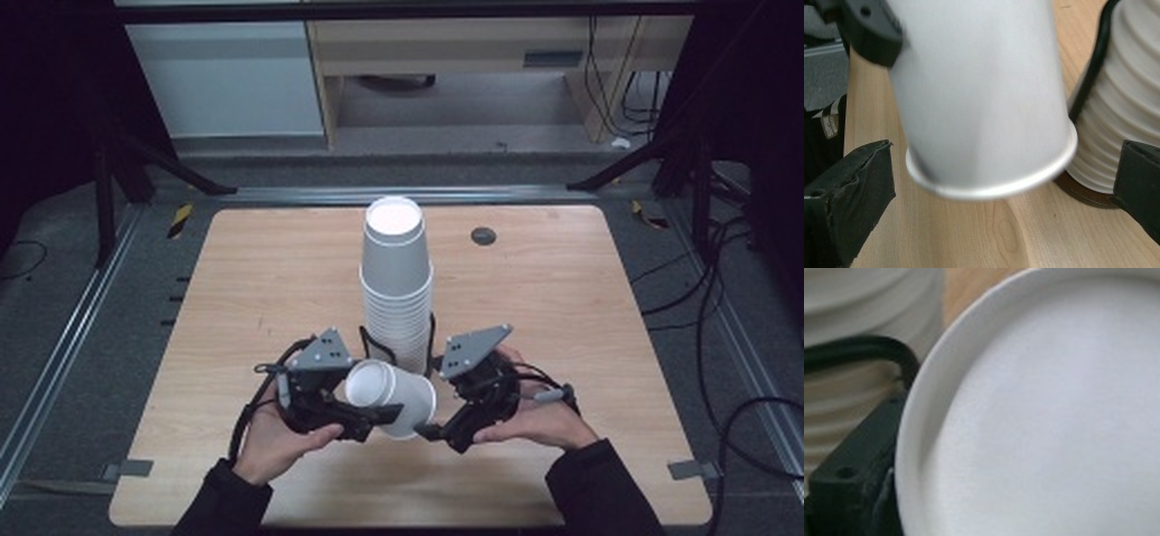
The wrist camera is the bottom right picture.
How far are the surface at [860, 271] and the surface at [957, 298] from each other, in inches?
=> 7.7 inches.
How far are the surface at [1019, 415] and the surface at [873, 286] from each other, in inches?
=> 2.6 inches.
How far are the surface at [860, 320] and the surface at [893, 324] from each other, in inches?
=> 0.4 inches.
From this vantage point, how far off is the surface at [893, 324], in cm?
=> 13.9 centimeters.
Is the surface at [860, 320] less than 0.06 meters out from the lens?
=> No.
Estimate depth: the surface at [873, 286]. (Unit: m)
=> 0.124 meters.
